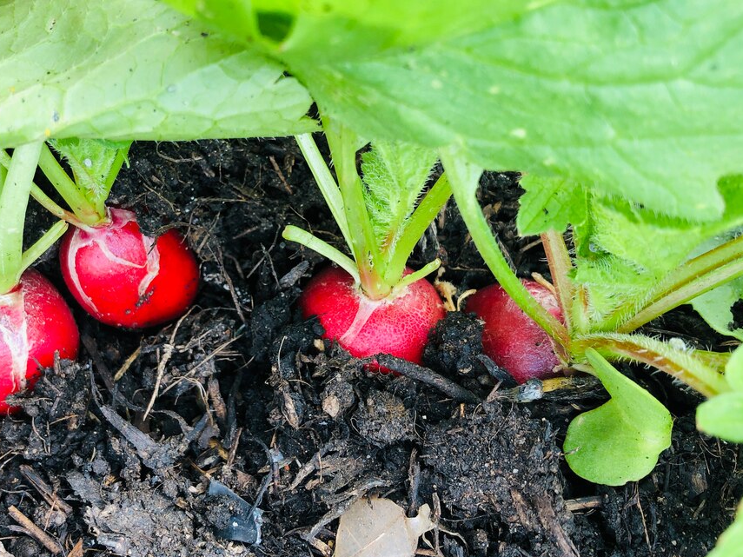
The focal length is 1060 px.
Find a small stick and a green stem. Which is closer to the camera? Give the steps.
Small stick: pixel (426, 377), depth ≈ 22.0 cm
Green stem: pixel (493, 250), depth ≈ 19.8 cm
Compare the depths: 19.8 < 22.0
Closer: green stem
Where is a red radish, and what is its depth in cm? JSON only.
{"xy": [372, 315], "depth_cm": 22.7}
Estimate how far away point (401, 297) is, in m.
0.229
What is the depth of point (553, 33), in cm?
16.7
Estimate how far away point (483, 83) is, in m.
0.170
